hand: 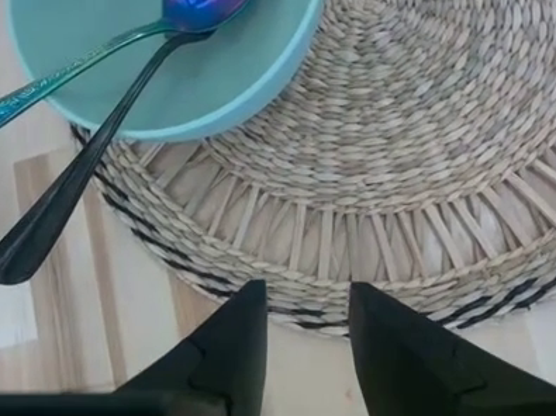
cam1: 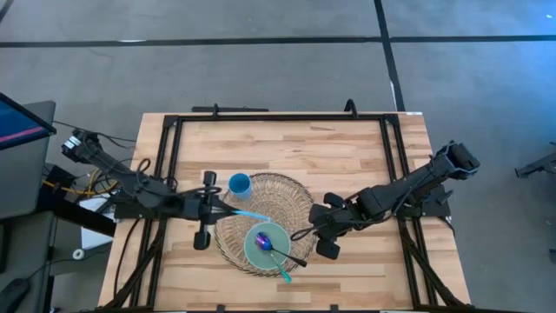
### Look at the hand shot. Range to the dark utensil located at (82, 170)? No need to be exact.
Close to 17 centimeters.

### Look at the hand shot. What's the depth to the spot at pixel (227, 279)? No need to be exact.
The spot at pixel (227, 279) sits about 25 centimeters away.

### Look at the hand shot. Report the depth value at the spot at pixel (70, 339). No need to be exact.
Close to 26 centimeters.

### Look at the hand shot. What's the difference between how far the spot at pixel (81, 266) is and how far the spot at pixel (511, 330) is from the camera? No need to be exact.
Roughly 4 centimeters farther from the camera.

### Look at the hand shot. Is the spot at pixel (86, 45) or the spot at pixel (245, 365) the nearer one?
I'd say the spot at pixel (245, 365).

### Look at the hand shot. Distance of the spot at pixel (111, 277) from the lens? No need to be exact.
Depth: 26 centimeters.

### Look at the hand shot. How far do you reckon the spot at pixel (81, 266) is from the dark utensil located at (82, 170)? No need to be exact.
Looks like 12 centimeters.

